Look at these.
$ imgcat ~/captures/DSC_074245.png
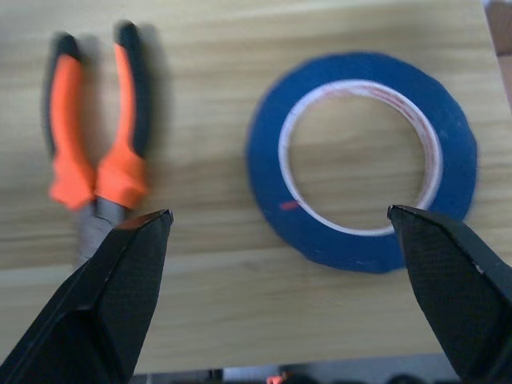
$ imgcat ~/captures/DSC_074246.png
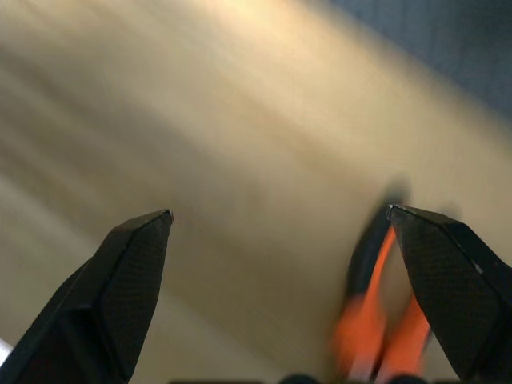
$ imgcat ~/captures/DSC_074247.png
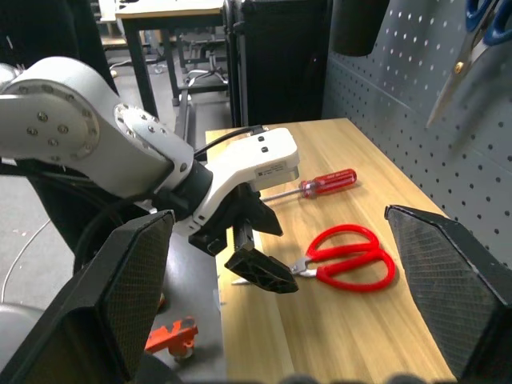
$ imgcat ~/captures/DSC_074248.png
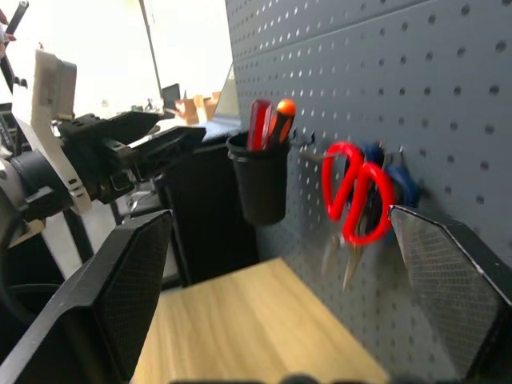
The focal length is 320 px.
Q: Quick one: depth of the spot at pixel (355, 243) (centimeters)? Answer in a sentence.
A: I'd estimate 30.1 centimetres.
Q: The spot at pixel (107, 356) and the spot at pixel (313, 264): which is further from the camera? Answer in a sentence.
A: It's the spot at pixel (313, 264).
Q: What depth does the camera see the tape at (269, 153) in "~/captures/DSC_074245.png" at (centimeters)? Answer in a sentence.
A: Its depth is about 16.5 centimetres.
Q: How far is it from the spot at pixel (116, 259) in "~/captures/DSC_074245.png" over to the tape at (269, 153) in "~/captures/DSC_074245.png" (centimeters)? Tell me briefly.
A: Looks like 11.1 centimetres.
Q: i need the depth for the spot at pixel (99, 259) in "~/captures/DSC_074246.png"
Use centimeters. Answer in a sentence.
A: The camera is 6.9 centimetres from the spot at pixel (99, 259) in "~/captures/DSC_074246.png".
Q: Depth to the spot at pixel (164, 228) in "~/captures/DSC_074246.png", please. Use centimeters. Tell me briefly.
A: Approximately 9.6 centimetres.
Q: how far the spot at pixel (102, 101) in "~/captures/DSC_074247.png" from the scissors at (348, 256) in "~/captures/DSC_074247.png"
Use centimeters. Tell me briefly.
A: About 27.0 centimetres, straight-line.
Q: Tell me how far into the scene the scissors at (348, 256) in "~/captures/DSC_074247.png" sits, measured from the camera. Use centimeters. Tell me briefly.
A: 33.4 centimetres.
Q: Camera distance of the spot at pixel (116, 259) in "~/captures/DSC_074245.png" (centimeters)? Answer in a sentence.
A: I'd say 6.6 centimetres.
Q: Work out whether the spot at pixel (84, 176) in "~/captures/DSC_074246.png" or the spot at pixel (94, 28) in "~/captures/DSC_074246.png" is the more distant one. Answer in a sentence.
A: The more distant is the spot at pixel (94, 28) in "~/captures/DSC_074246.png".
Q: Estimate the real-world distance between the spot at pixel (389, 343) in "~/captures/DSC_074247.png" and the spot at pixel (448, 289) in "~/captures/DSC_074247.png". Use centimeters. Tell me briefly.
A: Straight line: 22.0 centimetres.
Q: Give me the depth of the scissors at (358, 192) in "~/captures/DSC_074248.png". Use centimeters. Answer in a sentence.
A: I'd say 27.6 centimetres.
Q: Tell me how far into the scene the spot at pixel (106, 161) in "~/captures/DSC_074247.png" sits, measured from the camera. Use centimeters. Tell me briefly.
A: 20.5 centimetres from the camera.
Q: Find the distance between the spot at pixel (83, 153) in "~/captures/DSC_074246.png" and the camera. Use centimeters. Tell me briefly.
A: Approximately 17.1 centimetres.
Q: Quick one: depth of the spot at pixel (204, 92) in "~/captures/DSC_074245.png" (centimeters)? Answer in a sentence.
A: Its depth is about 17.6 centimetres.
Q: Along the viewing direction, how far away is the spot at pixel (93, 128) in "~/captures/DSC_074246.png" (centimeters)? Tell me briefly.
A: Close to 17.8 centimetres.
